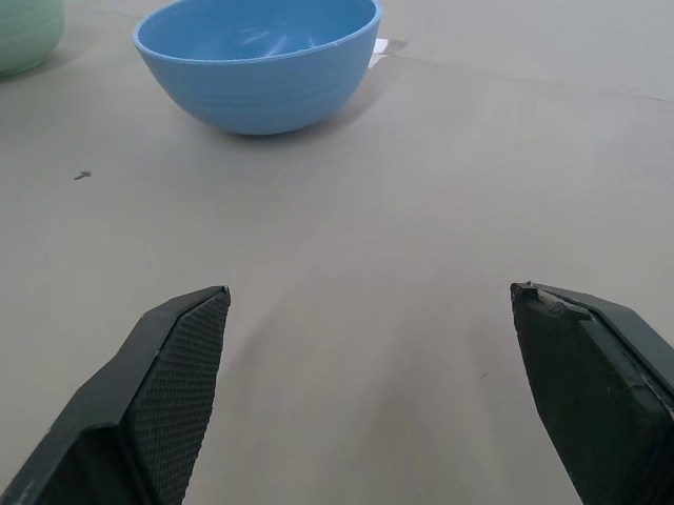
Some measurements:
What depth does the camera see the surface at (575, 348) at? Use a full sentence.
In this image, the depth of the surface at (575, 348) is roughly 7.4 cm.
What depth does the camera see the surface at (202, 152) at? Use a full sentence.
In this image, the depth of the surface at (202, 152) is roughly 23.7 cm.
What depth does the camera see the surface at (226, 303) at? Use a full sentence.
In this image, the depth of the surface at (226, 303) is roughly 10.3 cm.
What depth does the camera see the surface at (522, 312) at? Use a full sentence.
In this image, the depth of the surface at (522, 312) is roughly 9.6 cm.
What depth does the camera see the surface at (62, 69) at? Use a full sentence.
In this image, the depth of the surface at (62, 69) is roughly 33.3 cm.
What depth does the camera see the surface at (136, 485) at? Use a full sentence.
In this image, the depth of the surface at (136, 485) is roughly 6.1 cm.
